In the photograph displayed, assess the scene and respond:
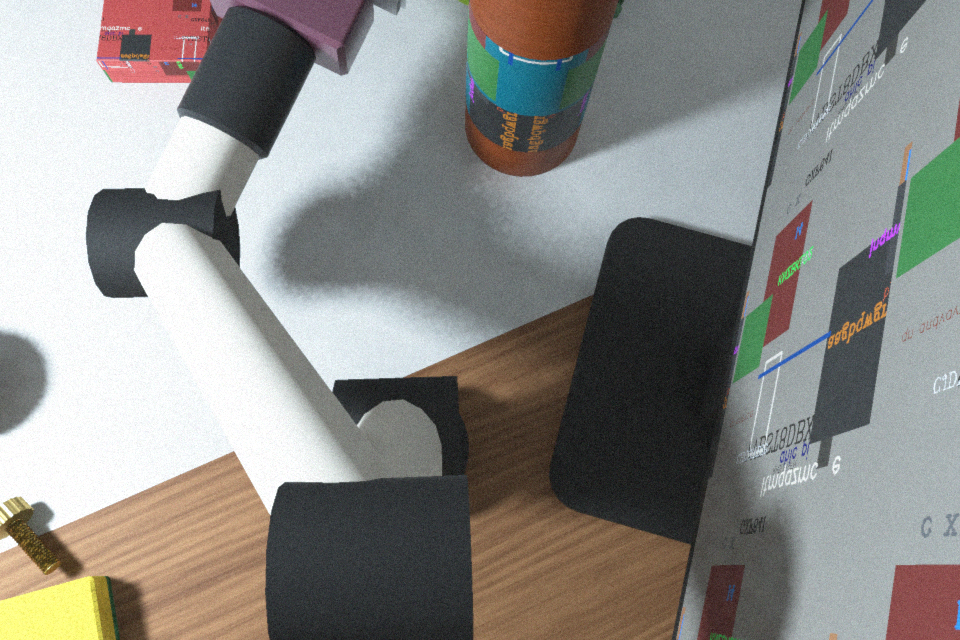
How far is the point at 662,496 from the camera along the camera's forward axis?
1.880 feet

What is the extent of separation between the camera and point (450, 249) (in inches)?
24.74

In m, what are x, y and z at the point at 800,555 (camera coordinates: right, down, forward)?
(0.122, 0.090, 0.326)

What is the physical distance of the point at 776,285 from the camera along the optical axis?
45.7 centimetres

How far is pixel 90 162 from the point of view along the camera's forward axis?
2.092 ft

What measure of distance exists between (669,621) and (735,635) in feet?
0.65

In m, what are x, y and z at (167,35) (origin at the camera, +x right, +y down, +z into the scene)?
(-0.232, -0.211, 0.634)

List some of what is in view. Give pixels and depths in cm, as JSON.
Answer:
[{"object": "bolt", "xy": [24, 534], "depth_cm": 54.4}]

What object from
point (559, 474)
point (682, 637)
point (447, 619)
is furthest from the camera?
point (559, 474)

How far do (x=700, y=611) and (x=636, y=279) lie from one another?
255 mm

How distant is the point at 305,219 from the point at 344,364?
114 mm

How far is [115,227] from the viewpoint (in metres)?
0.47

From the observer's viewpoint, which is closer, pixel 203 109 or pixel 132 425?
pixel 203 109

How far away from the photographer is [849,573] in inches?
11.13

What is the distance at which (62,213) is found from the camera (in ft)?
2.05

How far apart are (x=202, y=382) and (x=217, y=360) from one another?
0.63 inches

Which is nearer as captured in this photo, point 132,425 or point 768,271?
point 768,271

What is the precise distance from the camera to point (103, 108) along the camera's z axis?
0.65 m
